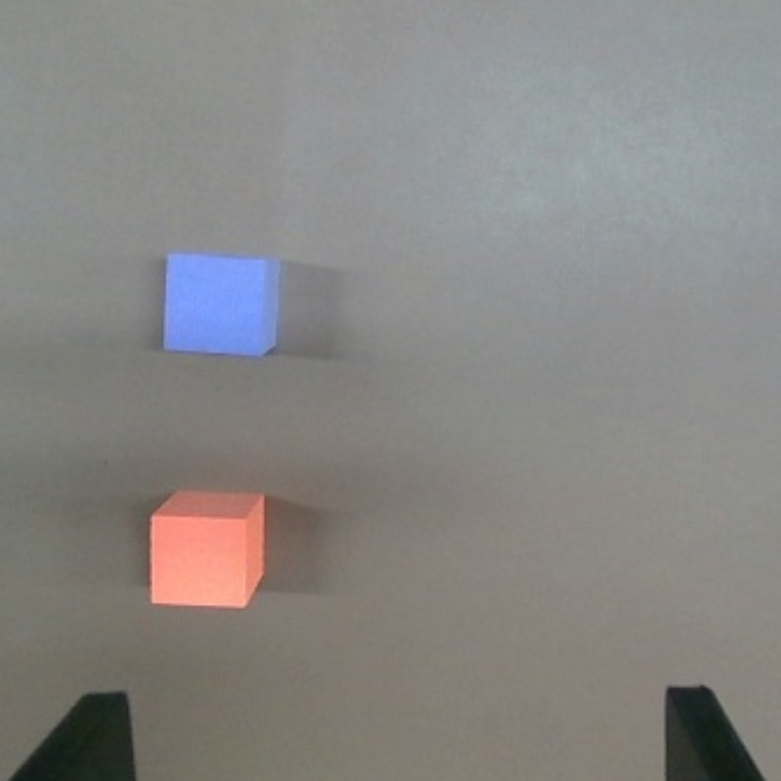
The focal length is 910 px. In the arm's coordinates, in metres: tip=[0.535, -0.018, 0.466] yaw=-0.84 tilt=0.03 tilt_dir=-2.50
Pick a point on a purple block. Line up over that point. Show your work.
Purple block: pixel (218, 305)
Spot straight below the gripper: (438, 366)
Offset right in the picture ≈ -0.134 m
Offset up in the picture ≈ 0.048 m
Picture right, in the arm's axes = (cos(yaw), sin(yaw)) = (cos(-0.84), sin(-0.84)) = (0.667, -0.745)
Picture up, in the arm's axes = (-sin(yaw), cos(yaw)) = (0.745, 0.667)
Move = offset right × picture right + offset up × picture up = -0.134 × (0.667, -0.745) + 0.048 × (0.745, 0.667) = (-0.054, 0.132) m
Goal = tip + move = (0.535, -0.018) + (-0.054, 0.132) = (0.481, 0.114) m
Length of the move = √((-0.054)² + 0.132²) = 0.143 m
Already lined up (within 0.02 m)? 0.143 ≥ 0.02, so no
